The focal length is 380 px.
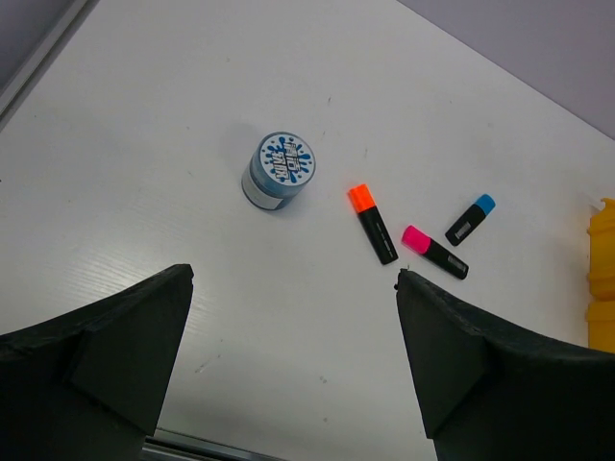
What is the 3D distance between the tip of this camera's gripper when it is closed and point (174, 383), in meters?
0.267

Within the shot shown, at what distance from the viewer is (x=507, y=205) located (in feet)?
1.931

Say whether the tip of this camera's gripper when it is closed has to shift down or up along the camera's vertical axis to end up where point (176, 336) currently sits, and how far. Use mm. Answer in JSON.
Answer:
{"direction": "down", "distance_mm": 20}

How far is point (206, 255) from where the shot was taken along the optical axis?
1.299 ft

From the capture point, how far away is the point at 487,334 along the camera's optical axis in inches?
3.19

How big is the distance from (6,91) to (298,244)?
337 mm

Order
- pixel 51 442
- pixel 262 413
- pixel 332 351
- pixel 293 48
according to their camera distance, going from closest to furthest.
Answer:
pixel 51 442
pixel 262 413
pixel 332 351
pixel 293 48

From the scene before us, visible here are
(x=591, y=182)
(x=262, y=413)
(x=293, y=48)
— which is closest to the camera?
(x=262, y=413)

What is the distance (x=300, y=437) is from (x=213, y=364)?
0.116 meters

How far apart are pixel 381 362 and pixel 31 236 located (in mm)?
380

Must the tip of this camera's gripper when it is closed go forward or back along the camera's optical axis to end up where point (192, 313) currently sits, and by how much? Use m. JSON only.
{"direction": "forward", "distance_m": 0.226}

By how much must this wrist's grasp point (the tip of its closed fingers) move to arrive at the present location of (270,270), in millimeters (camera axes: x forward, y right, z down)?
(268, -35, 24)

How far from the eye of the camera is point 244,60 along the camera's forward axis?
0.481 metres

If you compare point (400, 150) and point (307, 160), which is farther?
point (400, 150)

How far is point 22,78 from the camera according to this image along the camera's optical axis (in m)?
0.381

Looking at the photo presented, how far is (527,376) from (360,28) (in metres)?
0.620

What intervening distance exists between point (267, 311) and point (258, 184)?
0.134 m

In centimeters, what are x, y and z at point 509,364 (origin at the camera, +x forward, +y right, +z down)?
(6.6, 3.5, 2.3)

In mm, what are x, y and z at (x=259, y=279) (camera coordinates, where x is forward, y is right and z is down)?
(410, -52, 50)

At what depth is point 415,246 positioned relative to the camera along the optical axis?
48.5cm

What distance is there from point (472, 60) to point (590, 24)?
17.2 centimetres

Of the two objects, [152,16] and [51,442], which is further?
[152,16]

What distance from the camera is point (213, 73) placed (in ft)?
1.505

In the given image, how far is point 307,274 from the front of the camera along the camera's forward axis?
1.417 ft

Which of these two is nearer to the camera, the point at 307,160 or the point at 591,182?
the point at 307,160

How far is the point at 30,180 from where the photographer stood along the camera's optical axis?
354 millimetres

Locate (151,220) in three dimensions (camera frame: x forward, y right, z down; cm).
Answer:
(38.5, -16.0, -1.4)
